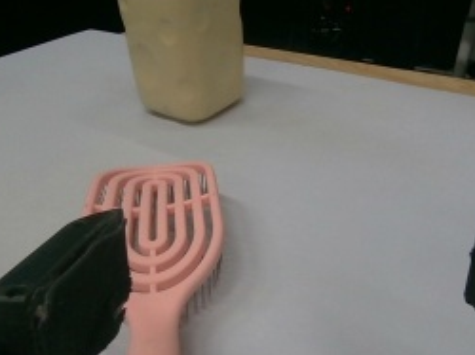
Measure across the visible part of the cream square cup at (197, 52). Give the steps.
Actual span: about 9.8 cm
Edges: (130, 52), (242, 52)
Apparent span = 242 - 130 = 112 px
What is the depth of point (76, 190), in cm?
29.9
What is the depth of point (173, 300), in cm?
18.3
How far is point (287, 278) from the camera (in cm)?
22.4
